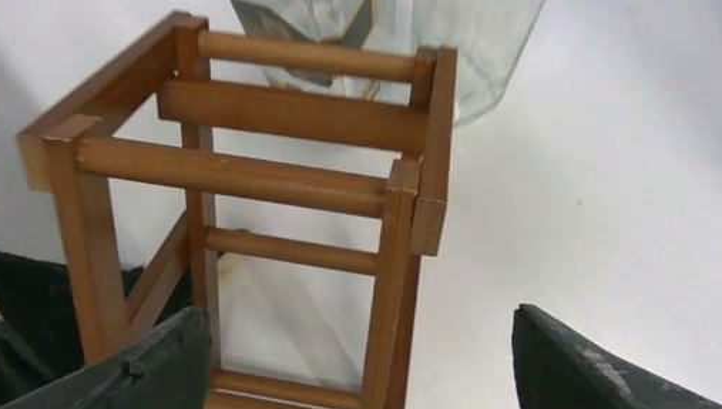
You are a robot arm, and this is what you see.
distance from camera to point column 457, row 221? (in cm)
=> Around 41.4 cm.
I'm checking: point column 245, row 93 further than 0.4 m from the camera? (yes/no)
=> No.
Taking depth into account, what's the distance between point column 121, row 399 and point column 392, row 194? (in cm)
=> It comes to 10.0 cm.
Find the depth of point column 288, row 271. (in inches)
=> About 16.1 in from the camera.
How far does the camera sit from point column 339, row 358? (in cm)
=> The camera is 39.5 cm from point column 339, row 358.
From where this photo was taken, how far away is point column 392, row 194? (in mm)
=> Around 176 mm.
